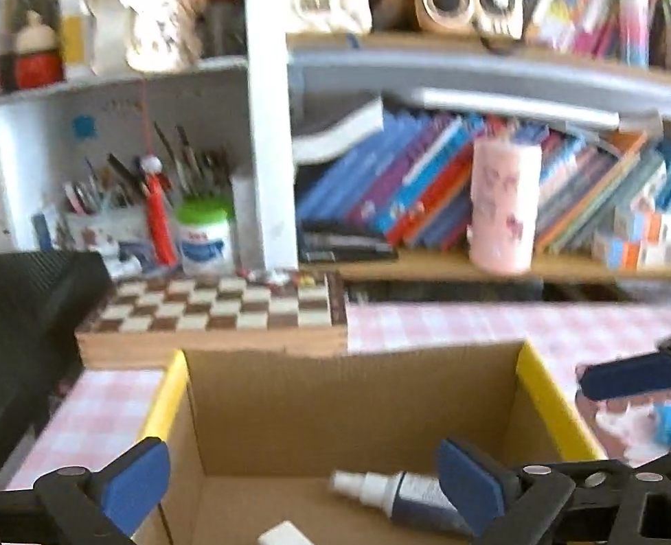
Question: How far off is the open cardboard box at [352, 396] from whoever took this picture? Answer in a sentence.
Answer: I'd say 329 mm.

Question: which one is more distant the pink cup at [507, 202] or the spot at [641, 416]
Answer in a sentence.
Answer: That would be the pink cup at [507, 202].

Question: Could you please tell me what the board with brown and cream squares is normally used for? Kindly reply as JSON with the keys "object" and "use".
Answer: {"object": "chessboard", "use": "playing board games such as chess"}

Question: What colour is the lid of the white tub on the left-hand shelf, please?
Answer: Bright green

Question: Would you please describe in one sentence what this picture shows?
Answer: An open cardboard box with a bottle inside sits on a table with a checked cloth, in front of a wooden board game and shelves of books and supplies.

